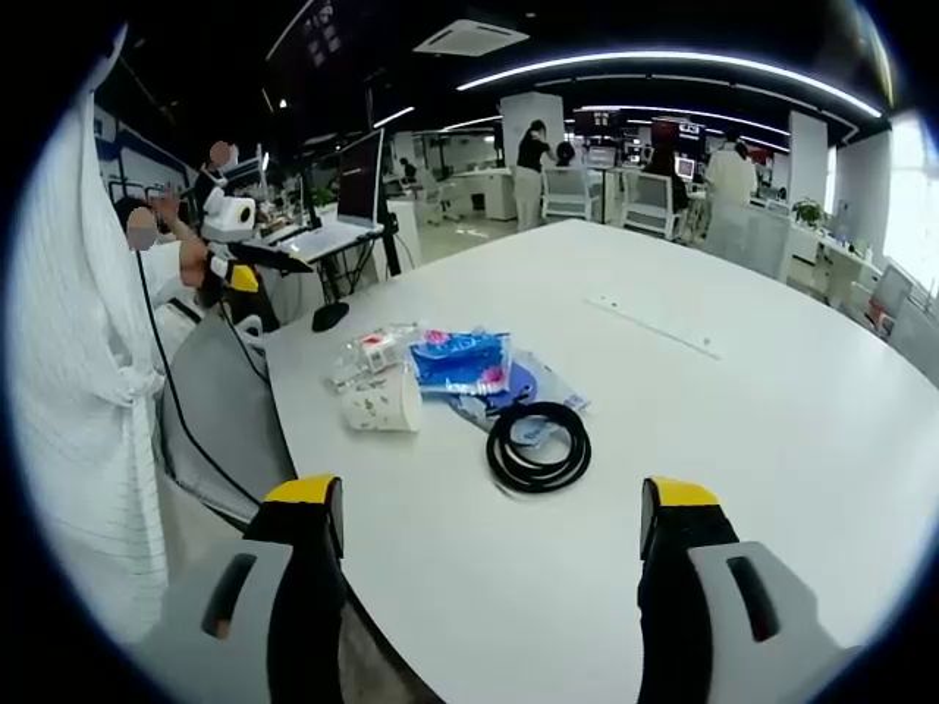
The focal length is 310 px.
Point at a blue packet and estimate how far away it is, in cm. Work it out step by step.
Pixel: (458, 363)
Edge pixels: (413, 361), (509, 365)
Apparent span = √((509 − 413)² + (365 − 361)²) = 96 px
Actual span ≈ 12.8 cm
Depth = focal length × actual span ÷ apparent span = 310 × 12.8 ÷ 96 = 41.3 cm
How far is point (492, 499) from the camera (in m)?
0.28
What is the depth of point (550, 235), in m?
1.00
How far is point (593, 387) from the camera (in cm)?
39.4
